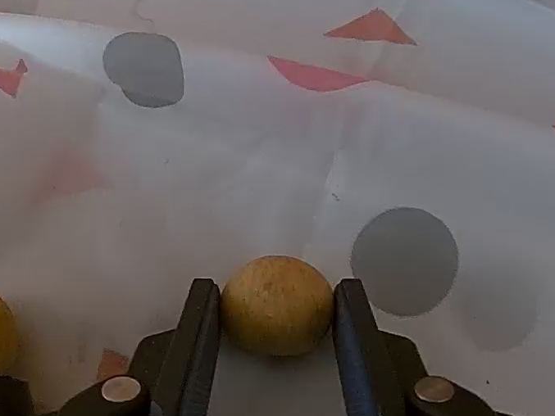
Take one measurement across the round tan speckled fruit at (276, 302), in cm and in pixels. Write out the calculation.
Real size ≈ 2.3 cm
Endpoints: (276, 256), (276, 355)
Apparent size = 355 - 256 = 99 px
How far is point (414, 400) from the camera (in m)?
0.075
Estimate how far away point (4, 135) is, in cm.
14.8
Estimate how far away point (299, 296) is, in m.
0.108
